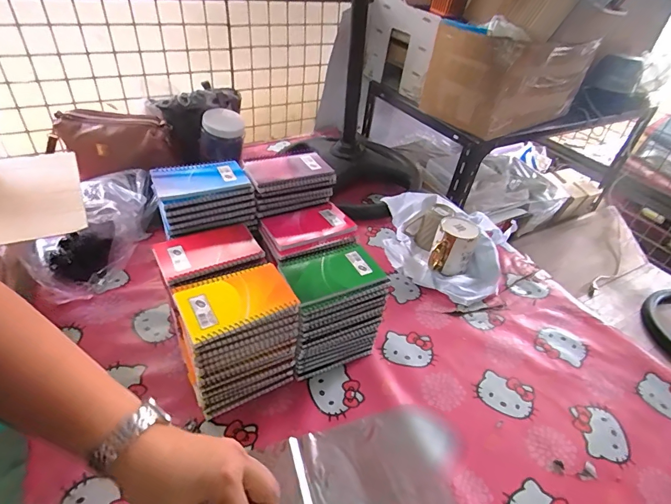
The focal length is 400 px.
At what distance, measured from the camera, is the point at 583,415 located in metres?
0.583

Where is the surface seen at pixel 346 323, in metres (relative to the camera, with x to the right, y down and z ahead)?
(0.016, 0.101, 0.559)

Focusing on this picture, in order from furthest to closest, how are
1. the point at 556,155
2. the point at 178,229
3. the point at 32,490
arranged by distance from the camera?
the point at 556,155 → the point at 178,229 → the point at 32,490

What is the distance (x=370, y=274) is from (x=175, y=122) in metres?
0.663

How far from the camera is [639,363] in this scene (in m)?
0.663

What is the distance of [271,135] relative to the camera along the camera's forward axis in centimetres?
122.6

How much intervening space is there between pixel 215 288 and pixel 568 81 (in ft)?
3.319

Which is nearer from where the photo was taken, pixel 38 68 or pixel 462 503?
pixel 462 503

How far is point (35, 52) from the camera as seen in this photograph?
833 mm

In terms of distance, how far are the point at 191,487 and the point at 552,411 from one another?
52.5 centimetres

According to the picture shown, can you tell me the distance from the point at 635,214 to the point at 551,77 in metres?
0.944

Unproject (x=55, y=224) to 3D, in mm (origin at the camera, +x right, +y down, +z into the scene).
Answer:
(-406, -40, 576)

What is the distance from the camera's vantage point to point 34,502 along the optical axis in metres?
0.437

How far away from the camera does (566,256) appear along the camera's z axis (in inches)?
52.31

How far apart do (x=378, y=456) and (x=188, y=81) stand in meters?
0.950

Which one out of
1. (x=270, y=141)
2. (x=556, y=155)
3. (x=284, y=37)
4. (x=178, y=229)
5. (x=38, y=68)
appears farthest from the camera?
(x=556, y=155)

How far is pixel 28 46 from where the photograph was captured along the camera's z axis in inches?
32.33

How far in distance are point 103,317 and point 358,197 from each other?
631 mm

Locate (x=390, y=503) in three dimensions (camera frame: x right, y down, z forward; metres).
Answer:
(0.066, 0.299, 0.473)

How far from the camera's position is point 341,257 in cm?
57.8

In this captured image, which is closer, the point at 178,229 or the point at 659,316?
the point at 178,229

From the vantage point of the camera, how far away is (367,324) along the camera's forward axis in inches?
23.01

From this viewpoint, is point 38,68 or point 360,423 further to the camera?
point 38,68
